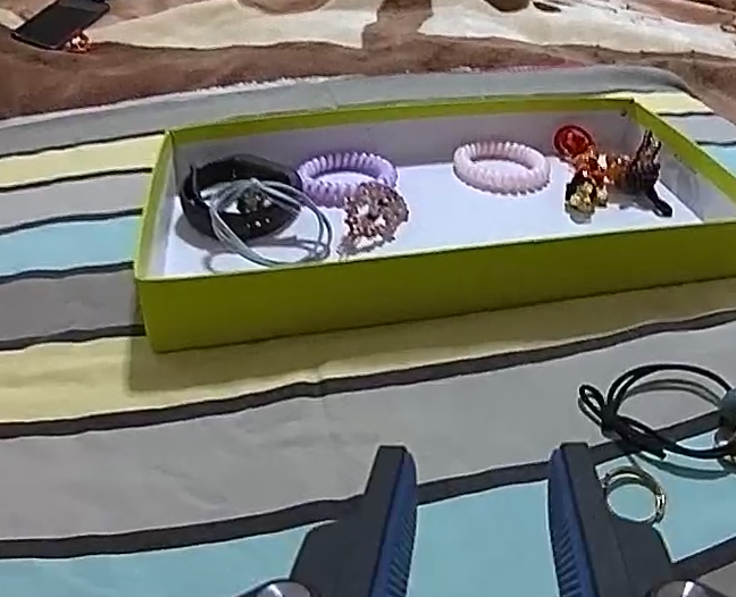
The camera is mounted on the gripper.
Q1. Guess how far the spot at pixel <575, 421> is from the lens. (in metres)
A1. 0.23

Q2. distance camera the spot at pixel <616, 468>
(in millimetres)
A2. 213

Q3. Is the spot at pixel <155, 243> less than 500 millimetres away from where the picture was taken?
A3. Yes

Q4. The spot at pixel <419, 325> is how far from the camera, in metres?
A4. 0.28

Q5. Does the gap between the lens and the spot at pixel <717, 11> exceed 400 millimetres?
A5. Yes

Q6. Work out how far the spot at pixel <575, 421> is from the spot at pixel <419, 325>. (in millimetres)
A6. 74

